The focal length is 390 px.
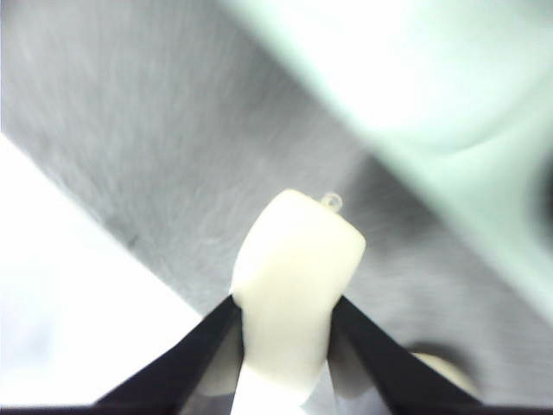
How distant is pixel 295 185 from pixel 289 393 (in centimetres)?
11.6

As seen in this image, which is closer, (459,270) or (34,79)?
(459,270)

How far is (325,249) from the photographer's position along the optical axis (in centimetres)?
10.8

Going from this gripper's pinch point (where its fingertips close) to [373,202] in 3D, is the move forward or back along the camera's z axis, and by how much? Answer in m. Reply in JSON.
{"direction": "forward", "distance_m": 0.075}

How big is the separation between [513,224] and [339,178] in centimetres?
8.3

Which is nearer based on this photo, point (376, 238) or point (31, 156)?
point (376, 238)

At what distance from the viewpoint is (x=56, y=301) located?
0.250m

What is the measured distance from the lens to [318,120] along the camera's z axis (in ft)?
0.635

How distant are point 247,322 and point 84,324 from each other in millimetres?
192

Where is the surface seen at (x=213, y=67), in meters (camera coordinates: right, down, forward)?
(-0.035, -0.070, 0.197)

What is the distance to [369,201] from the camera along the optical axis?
19.9cm

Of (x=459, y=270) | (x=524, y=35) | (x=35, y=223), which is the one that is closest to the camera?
(x=524, y=35)

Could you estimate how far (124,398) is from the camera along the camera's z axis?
0.224 ft

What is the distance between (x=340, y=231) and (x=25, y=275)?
23.1cm

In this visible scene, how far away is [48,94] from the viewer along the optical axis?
0.721 ft

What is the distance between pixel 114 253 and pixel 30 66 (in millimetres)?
115

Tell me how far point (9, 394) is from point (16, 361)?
0.105 feet

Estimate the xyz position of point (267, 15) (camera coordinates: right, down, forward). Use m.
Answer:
(-0.008, -0.090, 0.185)

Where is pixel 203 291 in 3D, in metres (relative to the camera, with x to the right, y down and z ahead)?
(-0.047, 0.050, 0.230)

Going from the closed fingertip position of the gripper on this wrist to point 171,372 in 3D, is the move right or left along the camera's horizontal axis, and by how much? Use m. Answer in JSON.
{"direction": "left", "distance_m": 0.023}

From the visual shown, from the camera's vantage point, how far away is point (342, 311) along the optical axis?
0.102m

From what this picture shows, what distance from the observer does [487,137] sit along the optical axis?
13.1 centimetres

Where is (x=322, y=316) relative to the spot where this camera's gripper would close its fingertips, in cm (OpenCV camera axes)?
(0.9, 0.0, -1.9)

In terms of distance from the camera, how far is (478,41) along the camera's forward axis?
0.133 m

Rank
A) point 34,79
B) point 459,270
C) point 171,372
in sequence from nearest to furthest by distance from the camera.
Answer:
point 171,372 → point 459,270 → point 34,79

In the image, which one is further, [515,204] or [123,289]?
[123,289]

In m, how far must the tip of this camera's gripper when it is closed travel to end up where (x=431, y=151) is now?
0.072
